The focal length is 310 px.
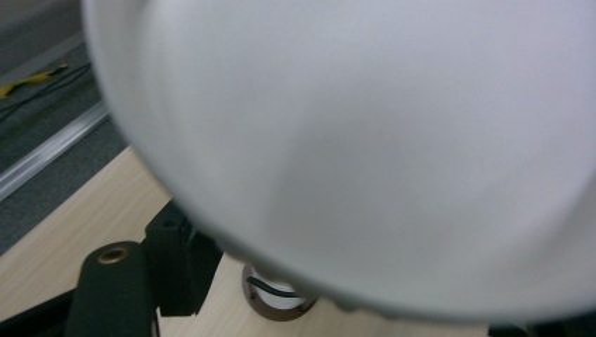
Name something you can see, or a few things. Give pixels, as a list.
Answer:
- cup (352,141)

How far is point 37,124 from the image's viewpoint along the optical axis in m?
1.254

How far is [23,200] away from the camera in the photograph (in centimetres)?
107.3

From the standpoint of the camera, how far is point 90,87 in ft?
4.578

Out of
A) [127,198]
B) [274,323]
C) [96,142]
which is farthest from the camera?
[96,142]

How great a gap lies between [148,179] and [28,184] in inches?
38.76

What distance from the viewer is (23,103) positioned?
1.302 m

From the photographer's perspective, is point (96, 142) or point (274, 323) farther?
point (96, 142)

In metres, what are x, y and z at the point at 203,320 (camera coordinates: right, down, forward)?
(-0.116, 0.190, 0.376)

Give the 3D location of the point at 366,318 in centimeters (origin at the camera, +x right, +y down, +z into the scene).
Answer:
(9.2, 19.9, 40.0)

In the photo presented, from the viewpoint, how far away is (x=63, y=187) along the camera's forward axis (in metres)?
1.118

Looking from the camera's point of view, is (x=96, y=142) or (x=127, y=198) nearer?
(x=127, y=198)

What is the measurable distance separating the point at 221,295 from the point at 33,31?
1.892m

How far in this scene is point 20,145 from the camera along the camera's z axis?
1.196 m

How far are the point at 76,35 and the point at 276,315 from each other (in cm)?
185.4

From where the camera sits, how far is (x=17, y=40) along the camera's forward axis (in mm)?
1491

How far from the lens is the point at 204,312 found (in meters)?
0.381

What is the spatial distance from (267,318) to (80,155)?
1.184 metres
